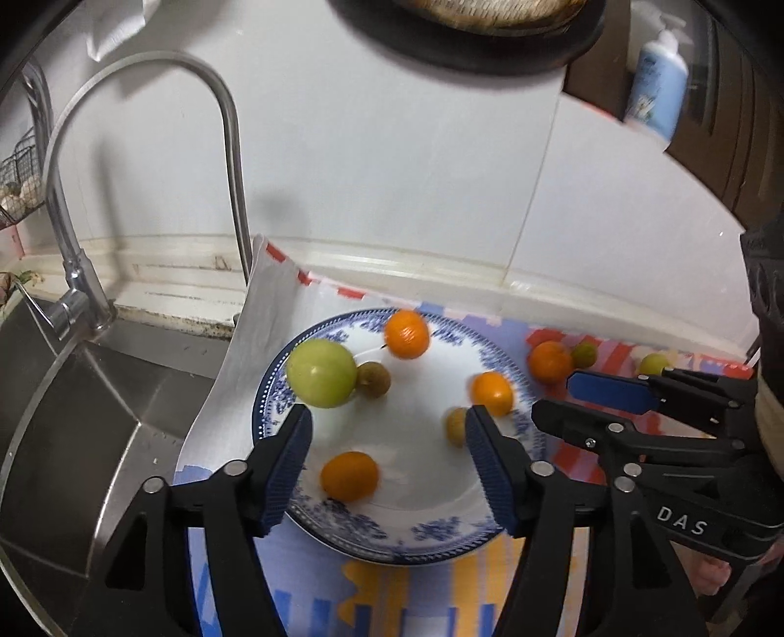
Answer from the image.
What's the grasp width for the tangerine seen at <406, 334>?
3.8 cm
Please tell me the depth of the blue-and-white plate as seen from the camera.
16.6 cm
Estimate the distance from the camera to the tangerine seen at <406, 334>.
24.3 cm
